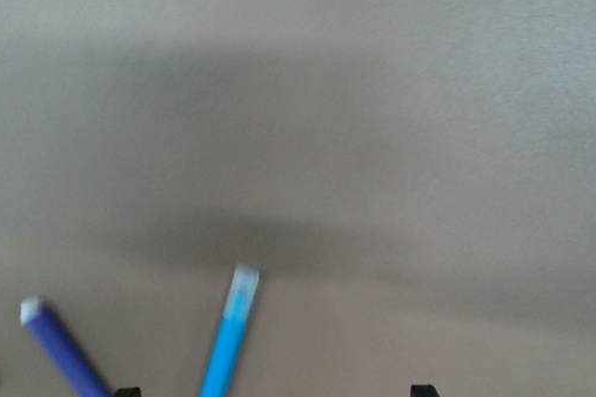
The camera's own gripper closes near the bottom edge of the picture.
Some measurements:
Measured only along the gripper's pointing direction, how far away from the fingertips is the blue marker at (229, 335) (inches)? 4.7 in
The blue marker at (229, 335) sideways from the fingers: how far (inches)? Left 1.4 in
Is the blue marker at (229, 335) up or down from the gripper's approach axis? Down
